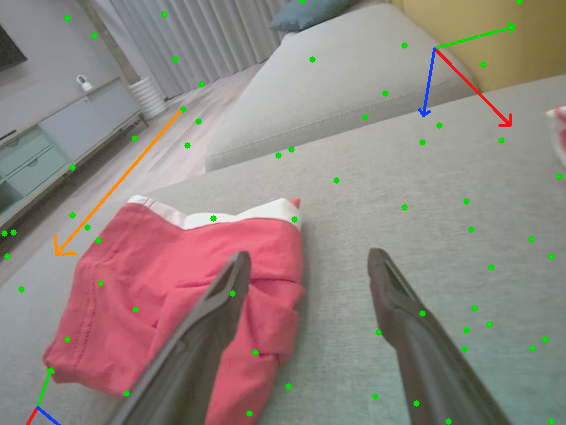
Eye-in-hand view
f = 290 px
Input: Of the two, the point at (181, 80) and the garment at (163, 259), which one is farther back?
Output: point at (181, 80)
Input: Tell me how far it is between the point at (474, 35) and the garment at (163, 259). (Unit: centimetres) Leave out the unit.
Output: 60.4
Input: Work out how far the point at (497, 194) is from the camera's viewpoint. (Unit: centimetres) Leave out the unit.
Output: 18.0
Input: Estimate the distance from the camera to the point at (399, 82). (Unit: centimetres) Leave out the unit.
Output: 50.8
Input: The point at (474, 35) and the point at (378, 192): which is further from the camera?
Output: point at (474, 35)
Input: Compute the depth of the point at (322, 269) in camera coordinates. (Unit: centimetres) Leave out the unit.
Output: 19.2
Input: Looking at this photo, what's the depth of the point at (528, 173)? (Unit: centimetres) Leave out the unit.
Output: 18.3
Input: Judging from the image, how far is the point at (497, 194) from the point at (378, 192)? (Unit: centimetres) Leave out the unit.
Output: 8.1
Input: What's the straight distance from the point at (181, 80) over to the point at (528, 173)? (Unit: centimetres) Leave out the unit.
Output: 421.7
